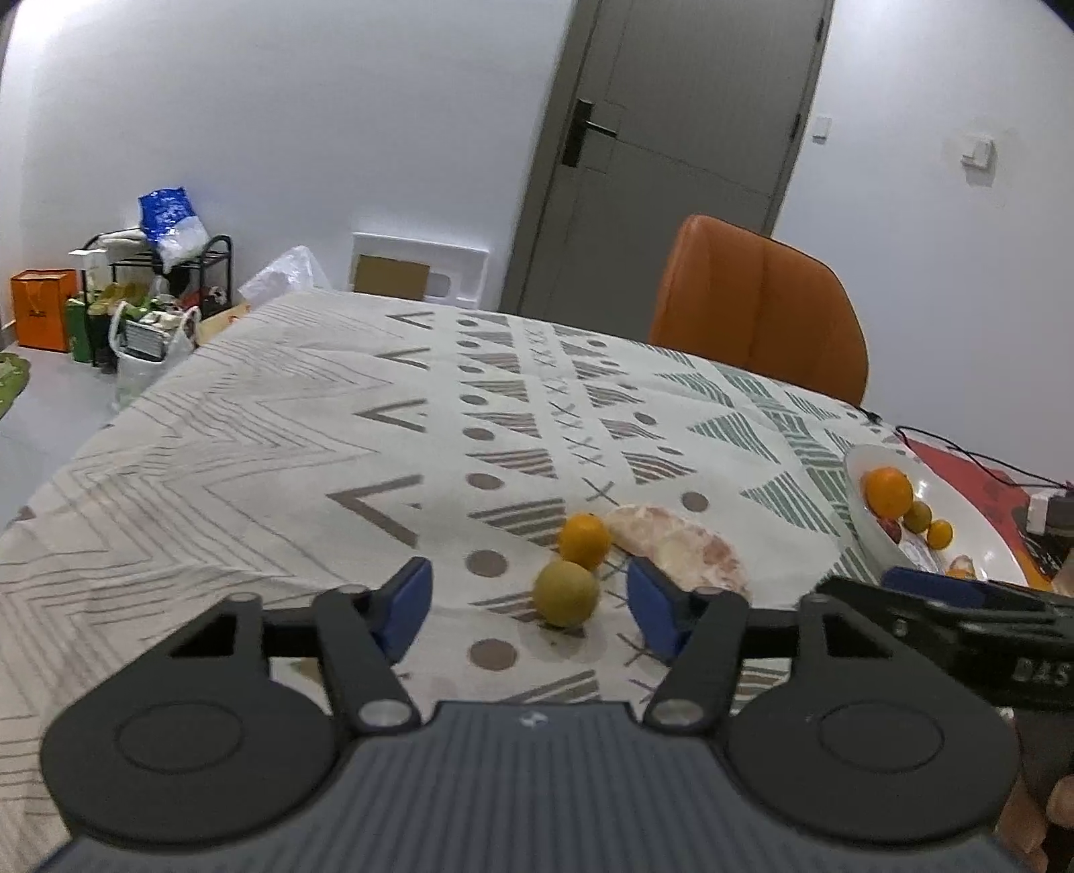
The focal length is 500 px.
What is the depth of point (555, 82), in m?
1.264
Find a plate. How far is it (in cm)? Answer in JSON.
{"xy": [956, 508], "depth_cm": 32.5}
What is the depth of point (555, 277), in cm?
163.3
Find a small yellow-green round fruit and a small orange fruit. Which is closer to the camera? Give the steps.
Small yellow-green round fruit: pixel (564, 589), depth: about 19.0 cm
Small orange fruit: pixel (583, 538), depth: about 22.1 cm
Depths: 19.0 < 22.1
Answer: small yellow-green round fruit
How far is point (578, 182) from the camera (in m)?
1.458
